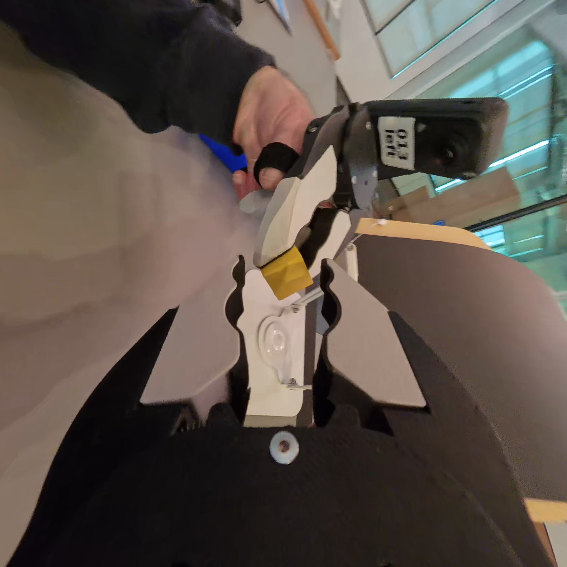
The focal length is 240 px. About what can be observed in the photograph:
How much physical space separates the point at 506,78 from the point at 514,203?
259.7 cm

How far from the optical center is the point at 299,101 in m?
0.196

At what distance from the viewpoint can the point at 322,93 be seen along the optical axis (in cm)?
106.8

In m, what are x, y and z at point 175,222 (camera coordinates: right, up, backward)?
(-0.149, 0.084, -0.330)

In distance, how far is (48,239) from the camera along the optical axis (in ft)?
0.731

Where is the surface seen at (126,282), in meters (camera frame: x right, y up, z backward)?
(-0.173, 0.001, -0.264)

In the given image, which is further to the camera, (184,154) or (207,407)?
(184,154)

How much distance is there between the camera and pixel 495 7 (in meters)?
3.429

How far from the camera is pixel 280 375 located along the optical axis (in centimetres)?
39.6

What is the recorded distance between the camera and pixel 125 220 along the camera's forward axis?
0.280 m

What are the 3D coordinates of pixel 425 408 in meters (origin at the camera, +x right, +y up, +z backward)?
(0.036, -0.032, -0.061)

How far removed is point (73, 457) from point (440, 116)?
0.733ft

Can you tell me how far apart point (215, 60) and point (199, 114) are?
0.144ft

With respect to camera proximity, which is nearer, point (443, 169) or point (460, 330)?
point (443, 169)

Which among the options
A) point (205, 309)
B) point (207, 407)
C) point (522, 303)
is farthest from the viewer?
point (522, 303)

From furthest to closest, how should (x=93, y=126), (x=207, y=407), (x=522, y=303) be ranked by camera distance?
(x=522, y=303) > (x=93, y=126) > (x=207, y=407)

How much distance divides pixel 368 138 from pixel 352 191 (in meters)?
0.043

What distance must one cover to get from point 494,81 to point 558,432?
19.407 ft

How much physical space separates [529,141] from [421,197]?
9.294ft

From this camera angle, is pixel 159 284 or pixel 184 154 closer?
pixel 159 284

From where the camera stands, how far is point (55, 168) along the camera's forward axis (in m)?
0.241

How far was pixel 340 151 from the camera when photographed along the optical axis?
0.170m

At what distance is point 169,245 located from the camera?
315mm
